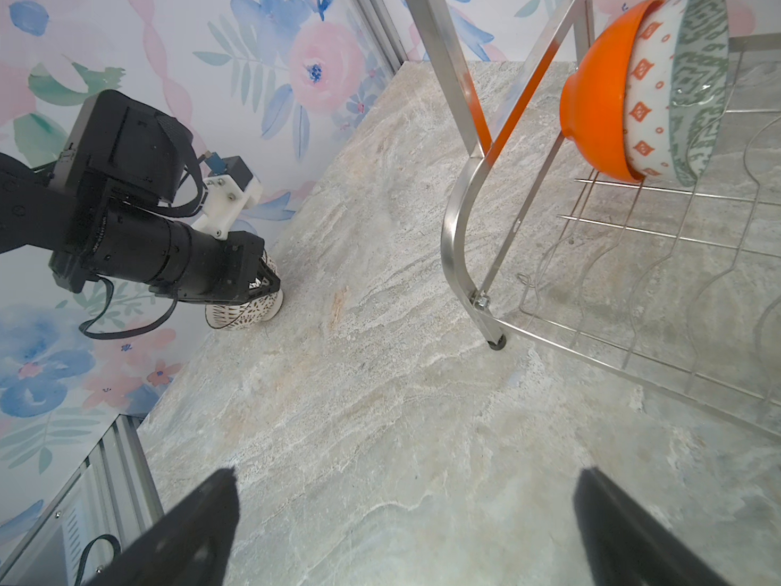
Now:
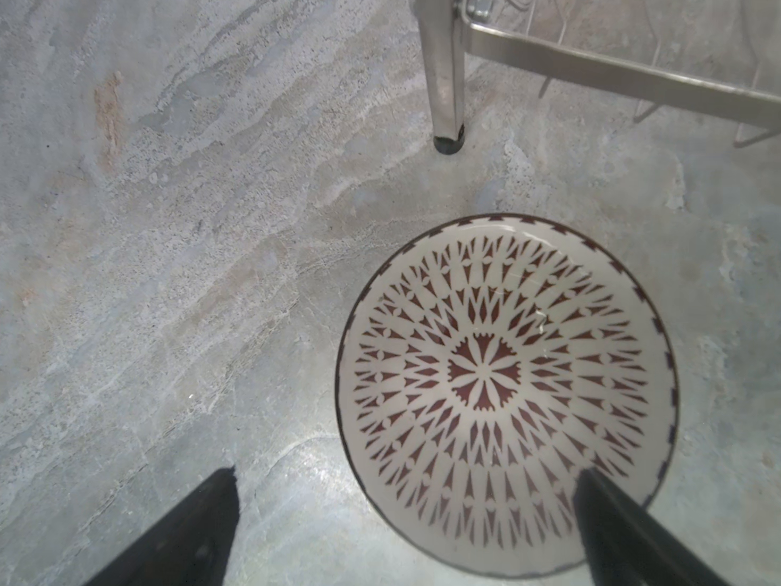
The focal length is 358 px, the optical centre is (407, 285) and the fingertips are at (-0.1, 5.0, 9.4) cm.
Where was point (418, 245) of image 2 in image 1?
[470, 398]
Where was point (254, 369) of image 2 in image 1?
[369, 451]
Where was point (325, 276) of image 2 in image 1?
[417, 406]
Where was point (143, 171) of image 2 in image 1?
[345, 333]
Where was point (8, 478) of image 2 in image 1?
[241, 480]
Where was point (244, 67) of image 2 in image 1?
[402, 290]
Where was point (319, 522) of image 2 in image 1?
[381, 563]
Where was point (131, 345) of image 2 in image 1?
[315, 422]
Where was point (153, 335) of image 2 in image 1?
[327, 419]
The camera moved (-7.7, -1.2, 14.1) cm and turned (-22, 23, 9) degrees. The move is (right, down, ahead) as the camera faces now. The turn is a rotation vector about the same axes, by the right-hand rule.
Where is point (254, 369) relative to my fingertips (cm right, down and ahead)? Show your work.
Match in image 1: (369, 451)
Lens distortion: small, but non-square pixels can throw off triangulation
Depth ≈ 19.5 cm
Right of the camera ≈ -8.3 cm
Down from the camera ≈ 4.3 cm
Offset = (right, down, depth) − fingertips = (-8.3, 4.3, 19.5) − (-0.1, 5.0, 9.4) = (-8.2, -0.7, 10.1) cm
Would the fingertips close on that exact spot? no
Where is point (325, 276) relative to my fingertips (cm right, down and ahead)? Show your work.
Match in image 1: (417, 406)
Lens distortion: small
Without the rotation = (417, 406) rotated by (22, -23, -9) degrees = (278, 275)
Parallax in x = 278 − 325 = -47 px
Pixels from centre = 278 − 407 = -129 px
Depth = (focal length × move right − pixels from centre × move ahead) / parallax = (358 × (-7.7) − (-129) × 14.1) / (-47) = (-2756.6 − (-1818.9)) / (-47) = -937.7 / (-47) = 20.0 cm
Right of the camera = (x − centre x) × depth / focal length = (325 − 407) × 20.0 / 358 = -4.6 cm
Down from the camera = (y − centre y) × depth / focal length = (276 − 285) × 20.0 / 358 = -0.5 cm
Offset = (right, down, depth) − fingertips = (-4.6, -0.5, 20.0) − (-0.1, 5.0, 9.4) = (-4.5, -5.5, 10.6) cm
Would the fingertips close on that exact spot? no
